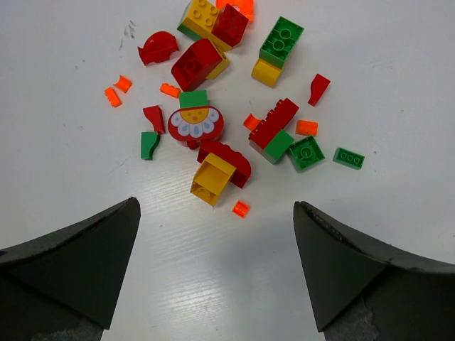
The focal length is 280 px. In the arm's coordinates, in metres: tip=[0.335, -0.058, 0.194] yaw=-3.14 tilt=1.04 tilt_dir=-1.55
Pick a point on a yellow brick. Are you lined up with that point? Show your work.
Yellow brick: at (264, 72)
Where the gripper would land, going straight down: (227, 211)
Offset right in the image ~ 0.043 m
Offset up in the image ~ 0.164 m
Image right, in the arm's axes = (cos(yaw), sin(yaw)) = (cos(-3.14), sin(-3.14)) = (-1.000, -0.002)
Image up, in the arm's axes = (-sin(yaw), cos(yaw)) = (0.002, -1.000)
Move = offset right * image right + offset up * image up = 0.043 * (-1.000, -0.002) + 0.164 * (0.002, -1.000) = (-0.043, -0.164) m
Goal = tip + move = (0.335, -0.058) + (-0.043, -0.164) = (0.292, -0.222) m
Length of the move = sqrt((-0.043)**2 + (-0.164)**2) = 0.170 m
Lined up (within 0.02 m)? 0.170 >= 0.02, so no
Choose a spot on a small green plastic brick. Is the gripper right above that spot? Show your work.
Small green plastic brick: at (343, 156)
Where the gripper would land, going straight down: (227, 211)
Offset right in the image ~ 0.137 m
Offset up in the image ~ 0.065 m
Image right, in the arm's axes = (cos(yaw), sin(yaw)) = (cos(-3.14), sin(-3.14)) = (-1.000, -0.002)
Image up, in the arm's axes = (-sin(yaw), cos(yaw)) = (0.002, -1.000)
Move = offset right * image right + offset up * image up = 0.137 * (-1.000, -0.002) + 0.065 * (0.002, -1.000) = (-0.137, -0.065) m
Goal = tip + move = (0.335, -0.058) + (-0.137, -0.065) = (0.198, -0.123) m
Length of the move = sqrt((-0.137)**2 + (-0.065)**2) = 0.152 m
Lined up (within 0.02 m)? 0.152 >= 0.02, so no
